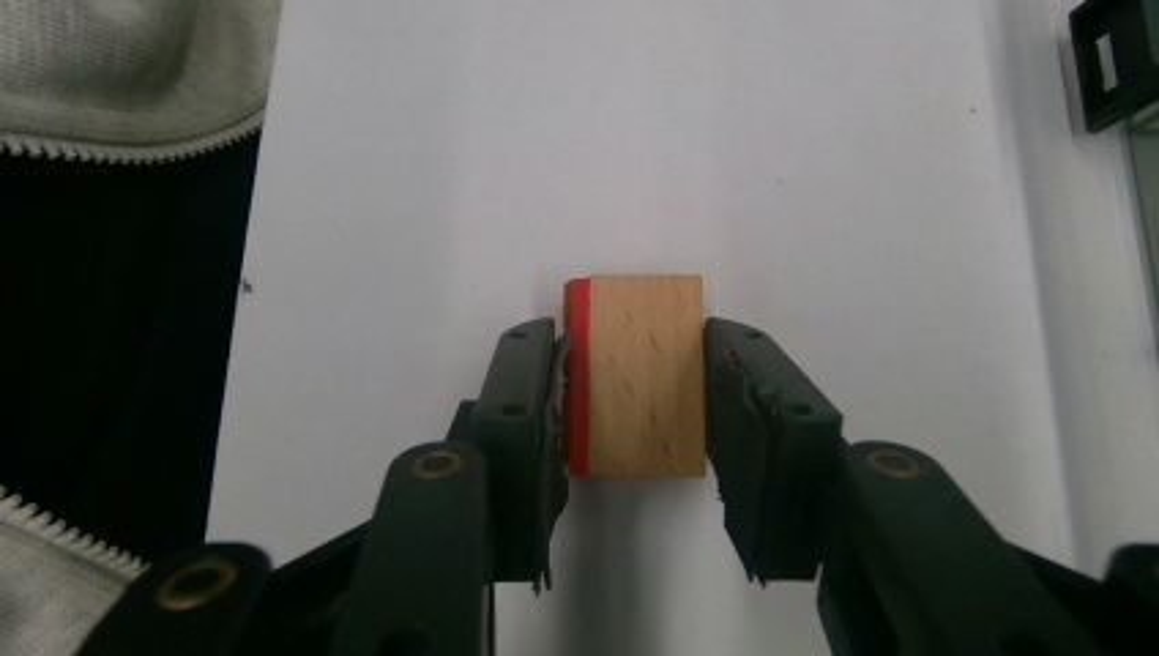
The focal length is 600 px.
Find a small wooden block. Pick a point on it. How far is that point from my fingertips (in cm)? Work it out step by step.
Where the fingertips would meet: at (625, 362), depth ≈ 11.2 cm
Small wooden block: at (632, 315), depth ≈ 8.9 cm
Forward = object depth − fingertip depth = 8.9 − 11.2 = -2.3 cm
Right of the fingertips ≈ -0.1 cm
Down from the fingertips ≈ -0.8 cm
Total distance = √(forward² + right² + down²) = √((-2.3)² + (-0.1)² + (-0.8)²) = 2.4 cm
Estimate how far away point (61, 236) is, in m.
0.157
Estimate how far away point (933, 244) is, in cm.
12.3
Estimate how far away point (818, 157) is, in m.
0.127
